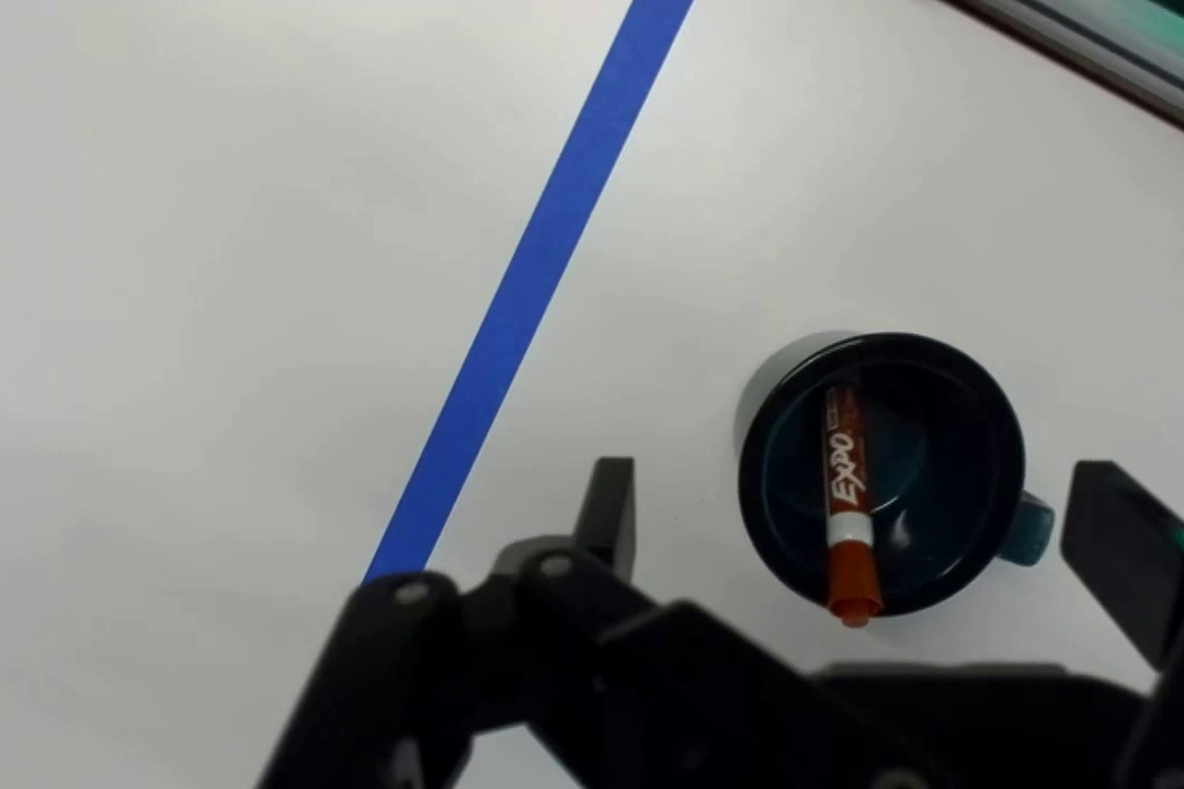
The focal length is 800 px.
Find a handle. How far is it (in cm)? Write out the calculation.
Pixel: (1025, 529)
Edge pixels: (1016, 564), (1042, 501)
Span in the image = √((1042 − 1016)² + (564 − 501)²) = 68 px
True span ≈ 2.6 cm
Distance from the camera = focal length × true span / span in the image = 800 × 2.6 / 68 = 30.6 cm
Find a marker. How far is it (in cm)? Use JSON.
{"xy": [849, 472], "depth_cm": 30.8}
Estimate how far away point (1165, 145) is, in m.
0.359
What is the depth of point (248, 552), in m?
0.383
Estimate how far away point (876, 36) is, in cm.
35.1
